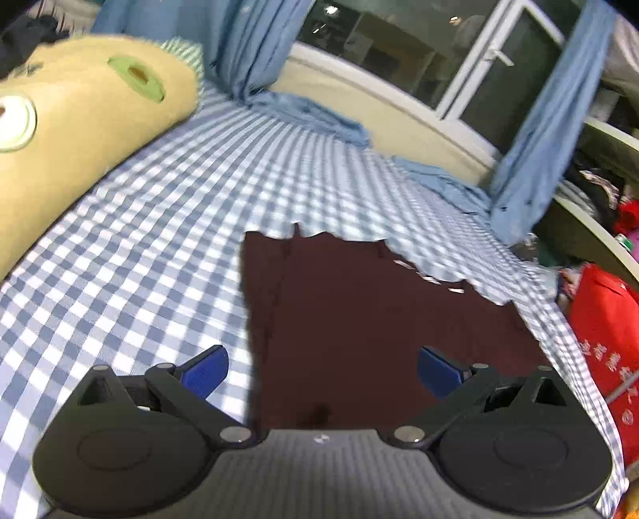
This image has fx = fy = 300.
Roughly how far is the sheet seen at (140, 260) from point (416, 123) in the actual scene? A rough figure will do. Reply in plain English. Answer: ~129cm
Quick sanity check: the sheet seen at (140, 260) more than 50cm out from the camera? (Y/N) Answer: N
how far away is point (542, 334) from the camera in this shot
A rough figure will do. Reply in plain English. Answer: The camera is 60cm from point (542, 334).
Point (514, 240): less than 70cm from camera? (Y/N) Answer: N
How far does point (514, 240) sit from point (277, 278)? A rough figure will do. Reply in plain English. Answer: Roughly 123cm.
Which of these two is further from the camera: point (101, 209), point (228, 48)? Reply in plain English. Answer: Point (228, 48) is farther.
